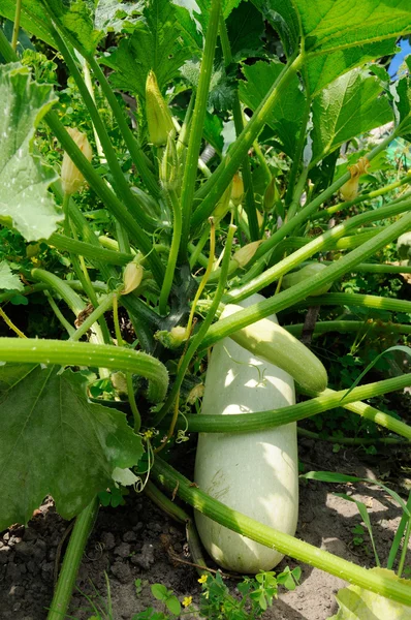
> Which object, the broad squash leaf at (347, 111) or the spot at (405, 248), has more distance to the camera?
spot at (405, 248)
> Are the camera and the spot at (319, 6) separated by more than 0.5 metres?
Yep
